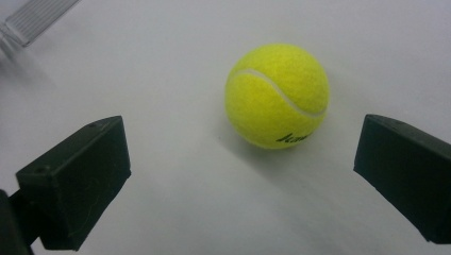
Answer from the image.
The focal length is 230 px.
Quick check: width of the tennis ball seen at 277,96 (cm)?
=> Around 6 cm, I'd say.
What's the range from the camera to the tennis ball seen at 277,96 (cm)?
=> It's 12 cm away.
